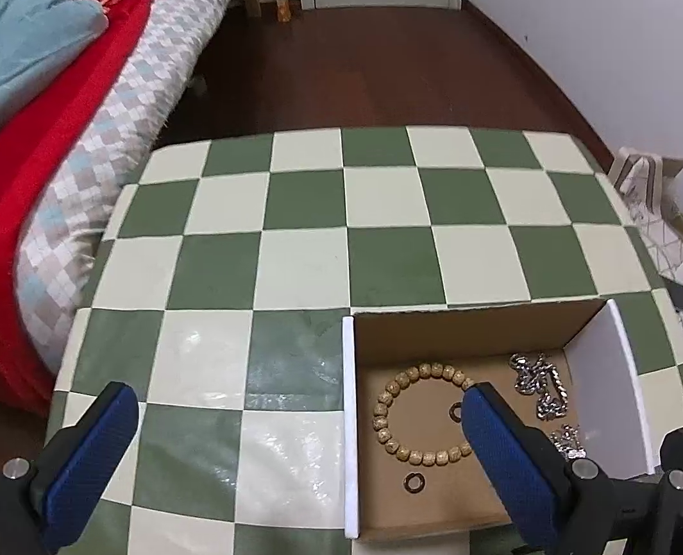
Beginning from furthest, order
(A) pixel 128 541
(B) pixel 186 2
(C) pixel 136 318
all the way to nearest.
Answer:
(B) pixel 186 2 > (C) pixel 136 318 > (A) pixel 128 541

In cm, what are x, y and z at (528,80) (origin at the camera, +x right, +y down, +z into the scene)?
(82.9, -82.9, 140.4)

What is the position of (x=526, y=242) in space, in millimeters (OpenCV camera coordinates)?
(173, -32, 337)

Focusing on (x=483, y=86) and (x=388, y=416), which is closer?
(x=388, y=416)

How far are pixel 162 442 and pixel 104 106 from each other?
49.6 cm

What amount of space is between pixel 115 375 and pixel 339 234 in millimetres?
224

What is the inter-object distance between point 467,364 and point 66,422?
314 mm

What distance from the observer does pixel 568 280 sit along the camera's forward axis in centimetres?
31.3

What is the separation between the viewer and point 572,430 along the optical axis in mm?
240

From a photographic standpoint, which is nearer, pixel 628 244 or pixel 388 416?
pixel 388 416

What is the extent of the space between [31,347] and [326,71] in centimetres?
142.8

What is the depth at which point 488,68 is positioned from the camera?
1.441 m

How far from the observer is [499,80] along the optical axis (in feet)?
4.549

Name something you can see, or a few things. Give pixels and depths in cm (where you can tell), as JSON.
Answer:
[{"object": "wooden bead bracelet", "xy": [387, 402]}, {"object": "open cardboard box", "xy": [474, 325], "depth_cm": 23.6}, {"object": "heavy silver chain", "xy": [542, 383]}]

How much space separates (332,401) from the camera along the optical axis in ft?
0.861

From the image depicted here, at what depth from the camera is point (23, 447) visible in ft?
2.001

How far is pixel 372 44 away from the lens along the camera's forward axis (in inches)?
61.18

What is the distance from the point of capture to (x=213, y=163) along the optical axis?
1.330ft
